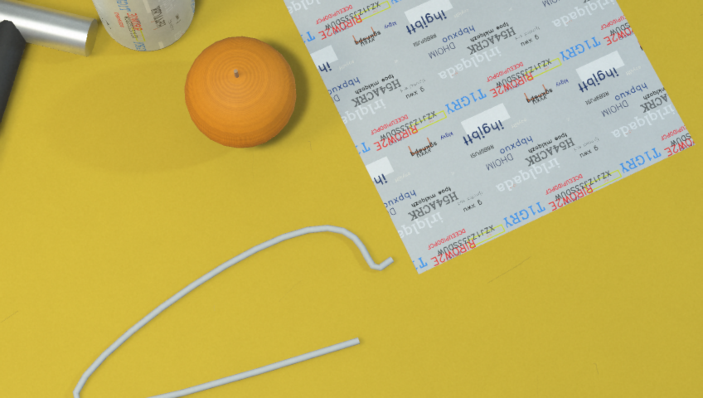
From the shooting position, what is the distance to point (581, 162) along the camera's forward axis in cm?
101.3

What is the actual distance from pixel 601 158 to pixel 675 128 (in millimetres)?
56

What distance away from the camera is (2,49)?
1.006 metres

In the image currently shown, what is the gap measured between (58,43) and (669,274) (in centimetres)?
44.1

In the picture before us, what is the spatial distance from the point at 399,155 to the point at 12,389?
0.988 feet

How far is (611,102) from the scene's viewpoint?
102.3cm

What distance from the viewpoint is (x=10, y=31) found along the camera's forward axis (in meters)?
1.009

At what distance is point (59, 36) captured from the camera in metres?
1.009

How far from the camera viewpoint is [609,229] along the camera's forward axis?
1.002 meters

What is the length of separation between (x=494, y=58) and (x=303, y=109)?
0.449ft

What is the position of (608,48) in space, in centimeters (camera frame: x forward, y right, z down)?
(103.3, 17.9, -10.4)

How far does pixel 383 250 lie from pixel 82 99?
23.2 cm

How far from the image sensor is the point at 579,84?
1.026 metres

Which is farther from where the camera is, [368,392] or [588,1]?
[588,1]

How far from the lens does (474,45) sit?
1.033 metres

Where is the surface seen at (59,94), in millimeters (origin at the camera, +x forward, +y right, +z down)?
(1025, -201, -72)

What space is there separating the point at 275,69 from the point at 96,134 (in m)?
0.141

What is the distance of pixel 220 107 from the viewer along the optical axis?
3.139ft

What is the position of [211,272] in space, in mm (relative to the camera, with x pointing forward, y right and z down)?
(991, -93, 49)
